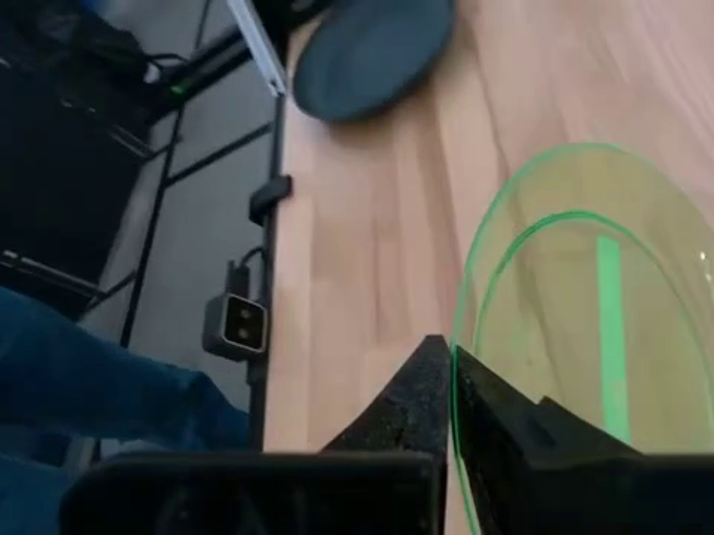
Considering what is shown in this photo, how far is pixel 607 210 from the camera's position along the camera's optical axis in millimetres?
293

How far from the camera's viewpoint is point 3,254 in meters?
2.206

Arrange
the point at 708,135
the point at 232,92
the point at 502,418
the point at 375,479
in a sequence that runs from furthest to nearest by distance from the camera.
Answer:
the point at 232,92 → the point at 708,135 → the point at 502,418 → the point at 375,479

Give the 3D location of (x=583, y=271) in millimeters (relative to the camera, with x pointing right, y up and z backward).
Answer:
(140, -2, -286)

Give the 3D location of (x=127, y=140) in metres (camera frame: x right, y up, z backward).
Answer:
(-1.290, 0.718, -2.835)

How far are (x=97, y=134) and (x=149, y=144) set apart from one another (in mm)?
296

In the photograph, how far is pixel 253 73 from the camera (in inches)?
101.04

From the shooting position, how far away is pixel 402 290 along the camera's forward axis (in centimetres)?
36.4

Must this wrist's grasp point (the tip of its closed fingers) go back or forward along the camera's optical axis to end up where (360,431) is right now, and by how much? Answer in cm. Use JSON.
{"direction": "back", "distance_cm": 4.3}

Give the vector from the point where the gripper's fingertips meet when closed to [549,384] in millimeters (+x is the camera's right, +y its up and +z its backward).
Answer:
(93, -49, -164)

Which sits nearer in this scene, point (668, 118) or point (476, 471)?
point (476, 471)

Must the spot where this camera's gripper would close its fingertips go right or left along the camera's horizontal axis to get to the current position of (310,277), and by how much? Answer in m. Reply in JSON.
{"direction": "left", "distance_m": 0.059}

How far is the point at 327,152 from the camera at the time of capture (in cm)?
48.6

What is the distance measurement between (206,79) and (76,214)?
2146 millimetres

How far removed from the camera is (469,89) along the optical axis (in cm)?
40.7

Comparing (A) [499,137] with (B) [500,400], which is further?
(A) [499,137]

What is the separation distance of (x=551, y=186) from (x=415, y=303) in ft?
0.413

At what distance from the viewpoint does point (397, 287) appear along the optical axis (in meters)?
0.367

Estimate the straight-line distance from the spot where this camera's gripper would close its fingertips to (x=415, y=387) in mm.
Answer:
31

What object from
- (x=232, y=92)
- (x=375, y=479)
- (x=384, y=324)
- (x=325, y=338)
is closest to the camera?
(x=375, y=479)

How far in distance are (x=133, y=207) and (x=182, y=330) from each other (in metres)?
1.086

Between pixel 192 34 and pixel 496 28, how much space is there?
3247mm

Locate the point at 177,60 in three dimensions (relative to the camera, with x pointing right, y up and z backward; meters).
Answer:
(-0.269, 0.314, -0.753)

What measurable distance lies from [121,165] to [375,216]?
274.7 centimetres

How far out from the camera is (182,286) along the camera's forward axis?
210.2 cm

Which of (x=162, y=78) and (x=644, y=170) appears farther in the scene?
(x=162, y=78)

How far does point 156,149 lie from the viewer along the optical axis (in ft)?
9.415
